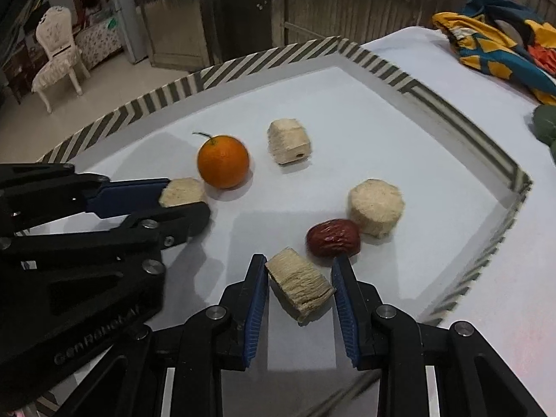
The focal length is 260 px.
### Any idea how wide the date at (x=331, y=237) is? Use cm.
1.8 cm

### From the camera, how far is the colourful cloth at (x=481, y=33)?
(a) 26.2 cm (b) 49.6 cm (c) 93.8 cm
a

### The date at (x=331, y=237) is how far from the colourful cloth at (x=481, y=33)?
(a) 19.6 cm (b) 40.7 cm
b

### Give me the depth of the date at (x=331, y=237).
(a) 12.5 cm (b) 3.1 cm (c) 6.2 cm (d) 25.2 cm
a

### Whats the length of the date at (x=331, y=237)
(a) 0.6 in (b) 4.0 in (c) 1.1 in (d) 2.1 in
c

